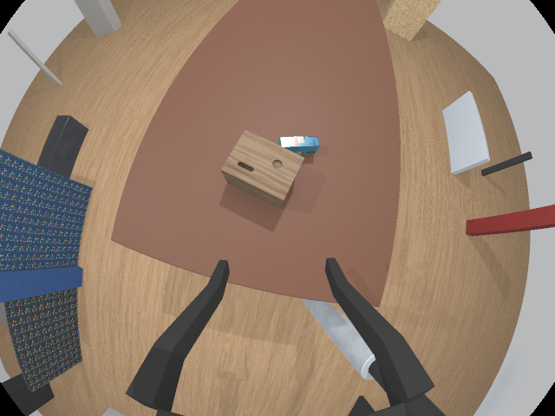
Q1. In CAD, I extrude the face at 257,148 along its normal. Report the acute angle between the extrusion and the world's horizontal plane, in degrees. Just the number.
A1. 90

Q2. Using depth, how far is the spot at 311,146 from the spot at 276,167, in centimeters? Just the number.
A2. 9.8

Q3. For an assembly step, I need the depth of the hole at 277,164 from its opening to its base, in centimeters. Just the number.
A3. 0.6

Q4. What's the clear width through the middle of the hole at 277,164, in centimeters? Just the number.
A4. 1.6

